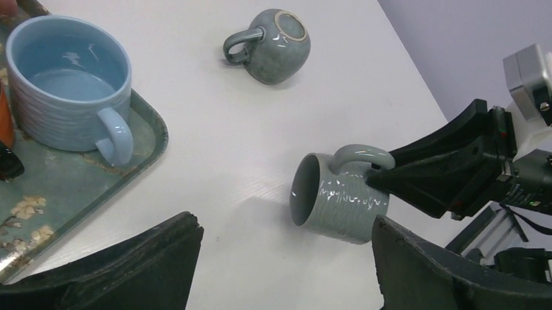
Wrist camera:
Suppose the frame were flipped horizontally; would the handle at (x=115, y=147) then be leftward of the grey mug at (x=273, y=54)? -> no
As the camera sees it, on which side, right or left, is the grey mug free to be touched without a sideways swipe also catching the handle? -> right
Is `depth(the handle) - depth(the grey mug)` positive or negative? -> negative
